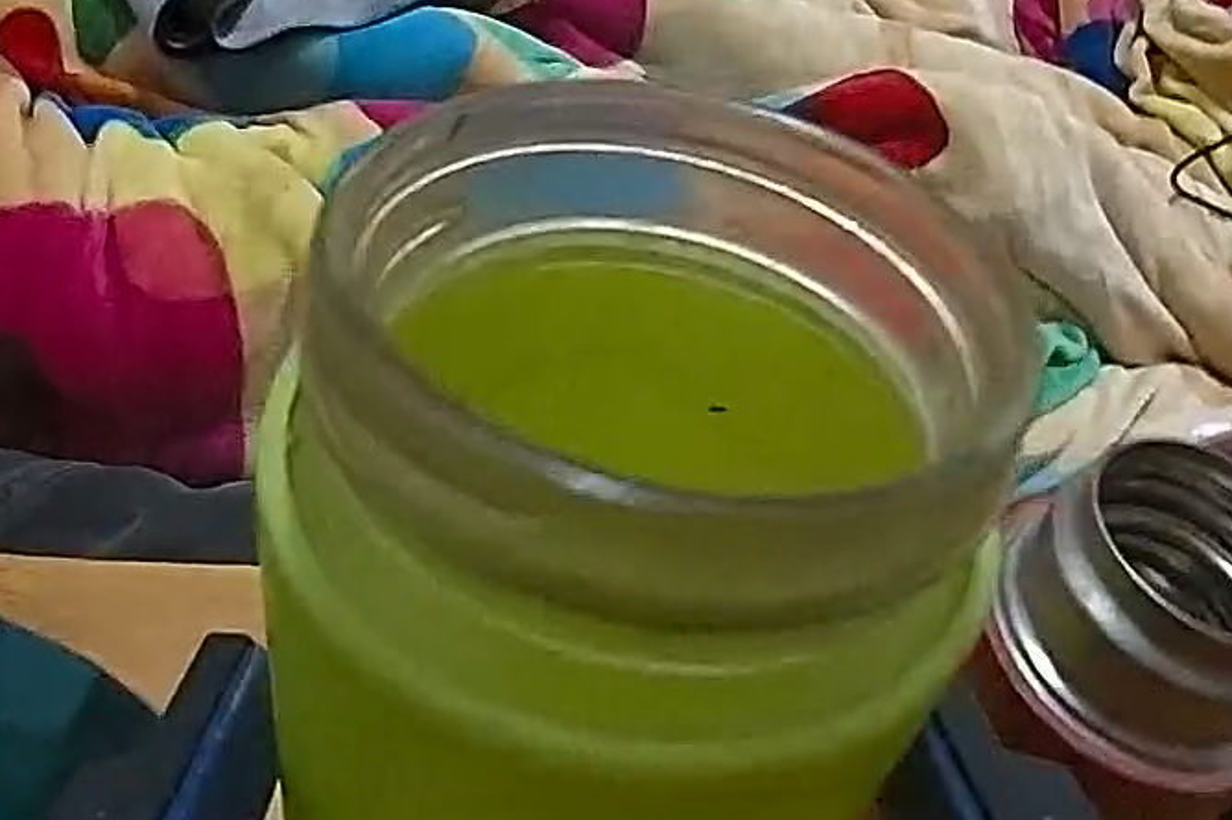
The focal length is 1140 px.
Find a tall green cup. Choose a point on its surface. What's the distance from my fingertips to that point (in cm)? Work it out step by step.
Where the fingertips would meet: at (574, 665), depth ≈ 13.1 cm
Tall green cup: at (642, 428), depth ≈ 10.6 cm
Ahead = object depth − fingertip depth = 10.6 − 13.1 = -2.5 cm
Right of the fingertips ≈ 0.6 cm
Down from the fingertips ≈ -2.9 cm
Total distance = √(ahead² + right² + down²) = √((-2.5)² + 0.6² + (-2.9)²) = 3.9 cm
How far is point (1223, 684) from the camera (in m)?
0.132
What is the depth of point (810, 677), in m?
0.073
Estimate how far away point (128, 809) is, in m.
0.086
